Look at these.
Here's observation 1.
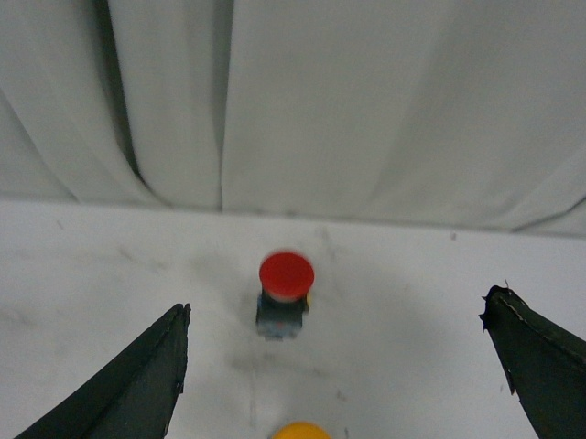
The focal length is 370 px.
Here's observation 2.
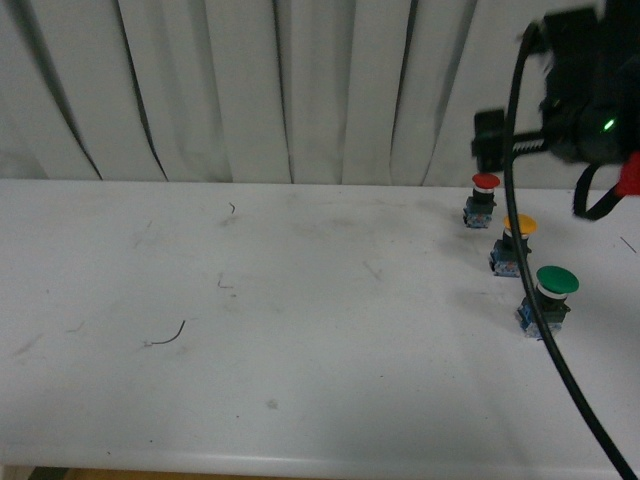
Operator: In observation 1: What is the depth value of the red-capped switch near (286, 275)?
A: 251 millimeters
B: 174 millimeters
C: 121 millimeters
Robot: A
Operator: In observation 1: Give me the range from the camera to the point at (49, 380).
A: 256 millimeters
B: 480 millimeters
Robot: A
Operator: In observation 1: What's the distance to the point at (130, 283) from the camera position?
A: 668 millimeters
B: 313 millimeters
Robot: B
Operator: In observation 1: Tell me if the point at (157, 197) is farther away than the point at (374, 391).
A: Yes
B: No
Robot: A
